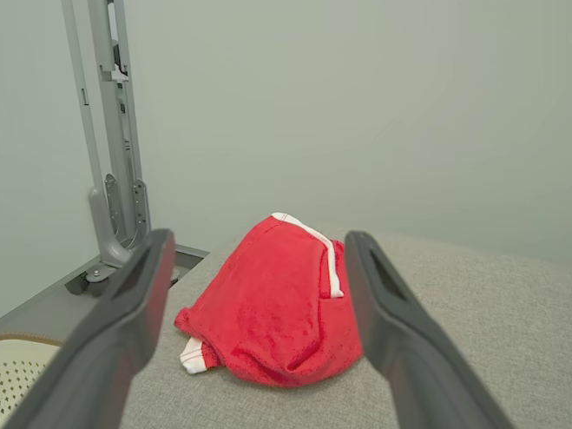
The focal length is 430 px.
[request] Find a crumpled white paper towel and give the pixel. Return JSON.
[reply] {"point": null}
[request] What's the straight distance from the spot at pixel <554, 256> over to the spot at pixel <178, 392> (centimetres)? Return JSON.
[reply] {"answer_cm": 70.5}
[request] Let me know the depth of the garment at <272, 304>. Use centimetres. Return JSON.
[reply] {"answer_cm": 33.0}
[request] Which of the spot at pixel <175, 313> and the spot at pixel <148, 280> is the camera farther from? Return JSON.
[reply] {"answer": "spot at pixel <175, 313>"}
